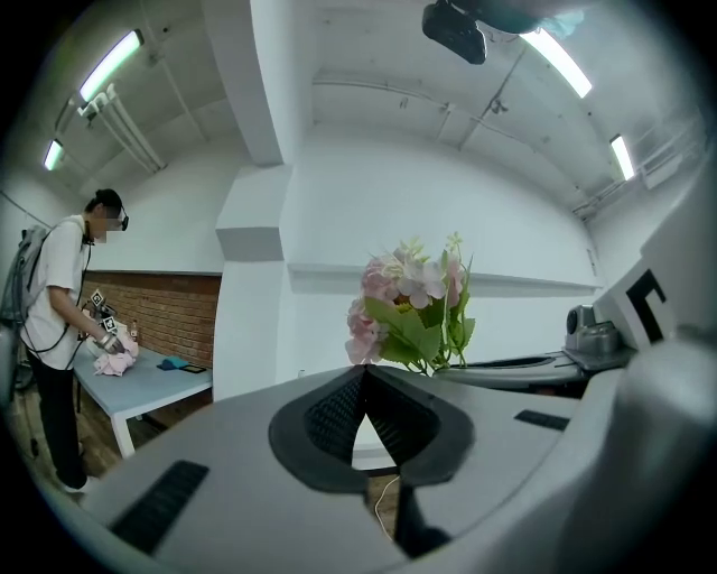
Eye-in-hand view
| nearer item, the surface at (359, 373) vs the surface at (433, 389) | The surface at (433, 389) |
| real distance the surface at (296, 394) to the surface at (396, 383) | 0.048 m |
| Euclidean distance the surface at (426, 438) to the surface at (322, 424) | 0.045 m |
